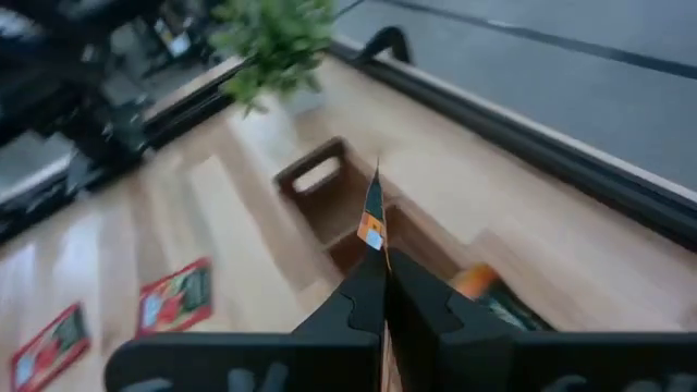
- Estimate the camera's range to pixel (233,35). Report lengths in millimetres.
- Estimated at 398 mm.
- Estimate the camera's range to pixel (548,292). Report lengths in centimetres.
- Close to 23.3 cm.
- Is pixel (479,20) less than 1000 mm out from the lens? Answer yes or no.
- no
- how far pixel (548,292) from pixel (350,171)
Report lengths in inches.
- The distance is about 7.0 in.
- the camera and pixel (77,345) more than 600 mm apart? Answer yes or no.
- no
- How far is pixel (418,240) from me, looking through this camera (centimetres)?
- Maybe 25.7 cm.
